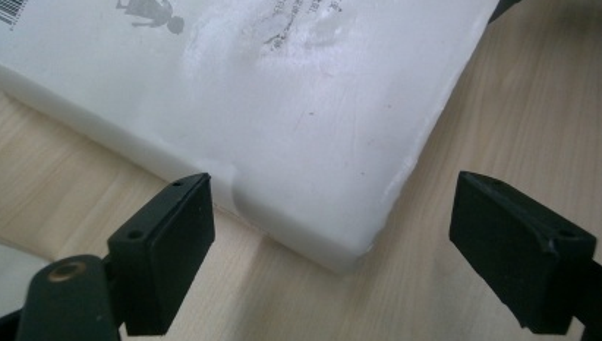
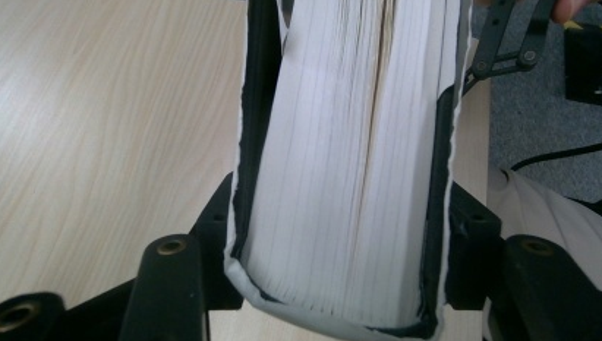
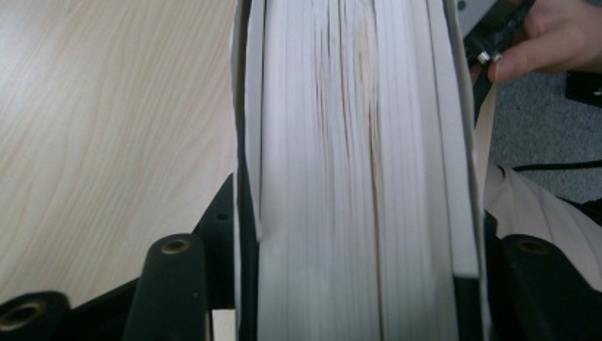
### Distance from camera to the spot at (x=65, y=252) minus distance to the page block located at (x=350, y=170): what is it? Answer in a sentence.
Subtracting the depth of the page block located at (x=350, y=170) from that of the spot at (x=65, y=252) gives 7.3 in.

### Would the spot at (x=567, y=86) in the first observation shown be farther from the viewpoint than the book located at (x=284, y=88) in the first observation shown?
Yes.

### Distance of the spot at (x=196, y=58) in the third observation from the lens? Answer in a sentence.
By my estimate, the spot at (x=196, y=58) in the third observation is 12.2 in from the camera.

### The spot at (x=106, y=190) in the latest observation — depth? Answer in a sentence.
The camera is separated from the spot at (x=106, y=190) in the latest observation by 10.6 in.

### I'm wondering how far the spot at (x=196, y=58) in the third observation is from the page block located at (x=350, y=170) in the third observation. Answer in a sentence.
The vector from the page block located at (x=350, y=170) in the third observation to the spot at (x=196, y=58) in the third observation has a length of 11.3 in.

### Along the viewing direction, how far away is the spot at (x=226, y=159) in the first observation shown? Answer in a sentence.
The scene depth at the spot at (x=226, y=159) in the first observation shown is 4.6 in.

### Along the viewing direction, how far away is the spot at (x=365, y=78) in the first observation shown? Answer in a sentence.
The estimated depth of the spot at (x=365, y=78) in the first observation shown from the camera is 4.5 in.

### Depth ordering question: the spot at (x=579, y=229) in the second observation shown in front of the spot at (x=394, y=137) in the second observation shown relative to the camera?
No.

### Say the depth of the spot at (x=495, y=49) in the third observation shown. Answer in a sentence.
The z-distance from the camera to the spot at (x=495, y=49) in the third observation shown is 8.2 in.

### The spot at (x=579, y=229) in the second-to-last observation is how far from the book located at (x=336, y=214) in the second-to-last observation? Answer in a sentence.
From the book located at (x=336, y=214) in the second-to-last observation to the spot at (x=579, y=229) in the second-to-last observation it is 15.0 in.

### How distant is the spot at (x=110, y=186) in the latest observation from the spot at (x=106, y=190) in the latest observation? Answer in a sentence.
The estimated distance from the spot at (x=110, y=186) in the latest observation to the spot at (x=106, y=190) in the latest observation is 0.2 in.

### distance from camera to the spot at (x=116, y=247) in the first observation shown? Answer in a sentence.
By my estimate, the spot at (x=116, y=247) in the first observation shown is 2.5 in from the camera.

